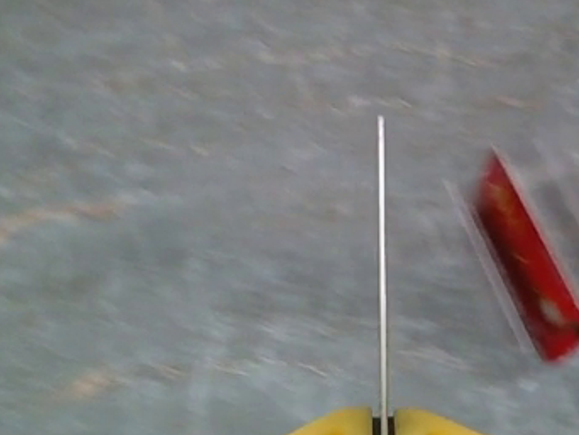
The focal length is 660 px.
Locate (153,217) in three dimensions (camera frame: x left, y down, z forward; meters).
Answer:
(0.075, 0.000, 0.391)

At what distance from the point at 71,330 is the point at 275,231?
119 mm

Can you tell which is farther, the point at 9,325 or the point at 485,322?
the point at 9,325

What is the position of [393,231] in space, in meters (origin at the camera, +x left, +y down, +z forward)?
(-0.056, 0.007, 0.349)

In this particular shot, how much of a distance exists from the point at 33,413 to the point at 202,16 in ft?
0.844

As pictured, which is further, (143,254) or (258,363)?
(143,254)

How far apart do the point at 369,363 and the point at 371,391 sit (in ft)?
0.046

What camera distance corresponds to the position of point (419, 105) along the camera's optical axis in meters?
0.376

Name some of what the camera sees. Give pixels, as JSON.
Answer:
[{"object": "card", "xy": [381, 268]}]

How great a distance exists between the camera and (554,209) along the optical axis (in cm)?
27.8

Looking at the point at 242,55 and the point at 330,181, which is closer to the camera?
the point at 330,181

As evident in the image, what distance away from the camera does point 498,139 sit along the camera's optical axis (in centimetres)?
35.5

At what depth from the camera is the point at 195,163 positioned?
39.8 centimetres

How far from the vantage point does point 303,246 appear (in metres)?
0.359

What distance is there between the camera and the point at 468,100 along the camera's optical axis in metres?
0.370

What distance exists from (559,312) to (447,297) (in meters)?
0.067

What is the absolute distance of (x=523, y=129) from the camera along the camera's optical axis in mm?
353

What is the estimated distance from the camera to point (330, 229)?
35.9 cm
